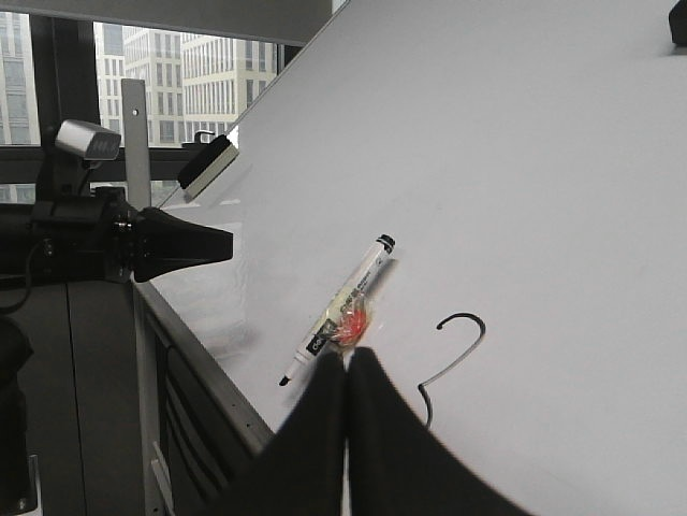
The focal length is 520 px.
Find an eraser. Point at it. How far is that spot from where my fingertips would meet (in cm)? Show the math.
Where the fingertips would meet: pixel (350, 389), depth ≈ 11.7 cm
Eraser: pixel (209, 167), depth ≈ 85.9 cm
Ahead = object depth − fingertip depth = 85.9 − 11.7 = 74.2 cm
Right of the fingertips ≈ -22.6 cm
Down from the fingertips ≈ -16.2 cm
Distance = √(ahead² + right² + down²) = √(74.2² + (-22.6)² + (-16.2)²) = 79.2 cm
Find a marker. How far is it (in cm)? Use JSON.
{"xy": [338, 312], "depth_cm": 39.2}
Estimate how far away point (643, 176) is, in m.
0.32
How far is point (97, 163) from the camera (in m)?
0.40
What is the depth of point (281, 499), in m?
0.06
